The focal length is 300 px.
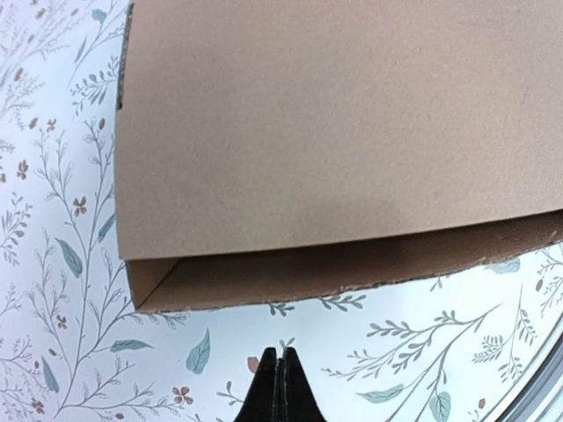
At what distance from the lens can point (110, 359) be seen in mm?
162

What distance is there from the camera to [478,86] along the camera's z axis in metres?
0.09

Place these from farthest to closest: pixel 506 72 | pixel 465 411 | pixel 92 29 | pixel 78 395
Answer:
pixel 92 29 → pixel 78 395 → pixel 465 411 → pixel 506 72

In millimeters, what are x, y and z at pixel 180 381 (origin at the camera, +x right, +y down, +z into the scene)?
(-61, 108, 157)

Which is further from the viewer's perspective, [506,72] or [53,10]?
[53,10]

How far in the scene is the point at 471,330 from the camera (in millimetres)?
145

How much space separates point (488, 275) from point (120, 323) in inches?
9.03

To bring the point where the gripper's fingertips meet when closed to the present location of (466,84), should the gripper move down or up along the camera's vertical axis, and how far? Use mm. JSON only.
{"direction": "up", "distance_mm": 97}

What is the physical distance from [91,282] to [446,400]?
0.792 feet

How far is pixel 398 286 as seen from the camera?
152mm

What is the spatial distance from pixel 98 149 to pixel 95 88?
0.05m

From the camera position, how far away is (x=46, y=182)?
177 millimetres

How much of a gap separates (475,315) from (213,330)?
0.16 m

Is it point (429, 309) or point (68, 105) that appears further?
point (68, 105)

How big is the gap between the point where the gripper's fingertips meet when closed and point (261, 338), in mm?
67

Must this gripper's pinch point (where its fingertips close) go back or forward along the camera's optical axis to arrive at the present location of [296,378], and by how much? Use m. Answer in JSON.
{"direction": "back", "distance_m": 0.021}

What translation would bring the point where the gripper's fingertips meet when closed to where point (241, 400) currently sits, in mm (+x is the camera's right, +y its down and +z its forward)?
(-23, 64, 61)

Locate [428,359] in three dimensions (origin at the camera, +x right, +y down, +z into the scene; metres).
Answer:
(0.088, 0.090, 0.146)

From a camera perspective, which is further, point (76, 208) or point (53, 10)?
point (53, 10)

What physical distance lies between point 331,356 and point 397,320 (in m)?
0.04

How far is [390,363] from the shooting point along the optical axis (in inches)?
5.82

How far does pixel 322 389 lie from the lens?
0.15m

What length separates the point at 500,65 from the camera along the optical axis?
0.291 ft

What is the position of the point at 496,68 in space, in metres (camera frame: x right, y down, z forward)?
(0.086, -0.055, 0.089)

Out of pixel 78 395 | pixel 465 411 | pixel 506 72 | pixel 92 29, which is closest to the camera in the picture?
pixel 506 72

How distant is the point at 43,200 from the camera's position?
0.18 meters

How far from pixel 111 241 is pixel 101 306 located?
0.04m
